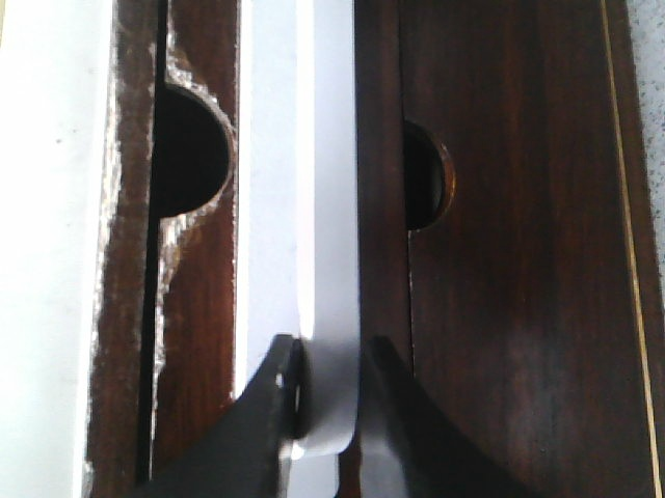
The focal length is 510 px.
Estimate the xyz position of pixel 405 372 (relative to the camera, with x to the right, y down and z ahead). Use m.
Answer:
(0.013, 0.027, 0.095)

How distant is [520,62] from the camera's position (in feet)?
0.67

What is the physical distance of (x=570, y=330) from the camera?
0.637ft

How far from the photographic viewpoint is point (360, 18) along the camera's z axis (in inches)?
6.79

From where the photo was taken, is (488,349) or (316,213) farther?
(488,349)

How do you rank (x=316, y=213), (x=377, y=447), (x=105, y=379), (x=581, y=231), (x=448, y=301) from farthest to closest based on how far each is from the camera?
(x=581, y=231) > (x=448, y=301) > (x=105, y=379) > (x=316, y=213) > (x=377, y=447)

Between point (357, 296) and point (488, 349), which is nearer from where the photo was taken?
point (357, 296)

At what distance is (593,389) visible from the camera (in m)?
0.19

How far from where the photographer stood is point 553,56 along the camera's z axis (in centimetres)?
21.2

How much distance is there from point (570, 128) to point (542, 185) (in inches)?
1.18

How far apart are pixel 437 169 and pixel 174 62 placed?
0.10 meters

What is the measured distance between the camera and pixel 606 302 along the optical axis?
0.20 m

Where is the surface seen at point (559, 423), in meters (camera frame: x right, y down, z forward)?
(0.082, 0.071, 0.187)

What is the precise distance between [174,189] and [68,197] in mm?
28

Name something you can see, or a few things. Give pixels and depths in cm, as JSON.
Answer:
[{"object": "drawer", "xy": [196, 342], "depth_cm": 14.6}]

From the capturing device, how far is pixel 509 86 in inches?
7.89

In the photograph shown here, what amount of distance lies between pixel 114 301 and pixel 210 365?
0.03 meters

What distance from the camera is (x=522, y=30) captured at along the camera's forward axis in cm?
20.7
